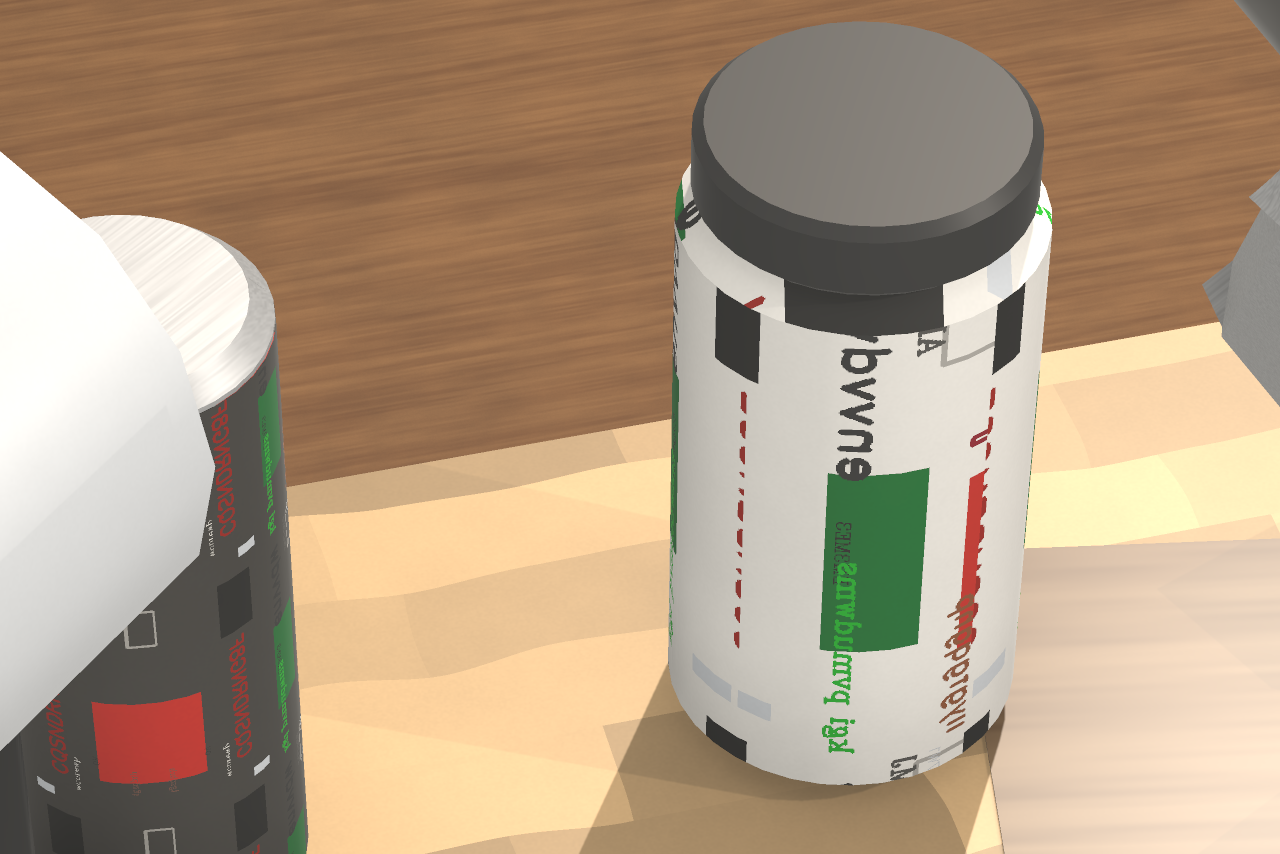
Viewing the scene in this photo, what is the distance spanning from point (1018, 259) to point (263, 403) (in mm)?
132

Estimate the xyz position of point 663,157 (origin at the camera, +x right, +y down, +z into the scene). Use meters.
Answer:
(0.011, -0.132, 2.211)

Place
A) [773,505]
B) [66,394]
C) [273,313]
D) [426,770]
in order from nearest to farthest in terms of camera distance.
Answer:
1. [66,394]
2. [273,313]
3. [773,505]
4. [426,770]

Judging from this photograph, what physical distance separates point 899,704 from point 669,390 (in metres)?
1.266

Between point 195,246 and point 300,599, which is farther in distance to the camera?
point 300,599

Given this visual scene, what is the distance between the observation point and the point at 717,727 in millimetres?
838

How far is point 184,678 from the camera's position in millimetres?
761

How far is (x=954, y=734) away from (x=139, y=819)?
0.154 metres

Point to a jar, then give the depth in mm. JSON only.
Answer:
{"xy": [854, 399], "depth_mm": 769}

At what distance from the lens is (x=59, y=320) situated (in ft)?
2.070

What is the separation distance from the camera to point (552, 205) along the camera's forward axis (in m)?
2.184

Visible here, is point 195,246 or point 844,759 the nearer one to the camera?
point 195,246

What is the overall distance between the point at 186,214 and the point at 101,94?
10.5 centimetres

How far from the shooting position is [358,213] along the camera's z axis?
7.146 feet

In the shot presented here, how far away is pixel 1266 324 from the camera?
429 millimetres

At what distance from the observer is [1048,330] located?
2.118m

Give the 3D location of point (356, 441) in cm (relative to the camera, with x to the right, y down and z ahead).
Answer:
(-12.9, 0.7, 205.8)

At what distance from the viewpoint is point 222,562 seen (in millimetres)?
749
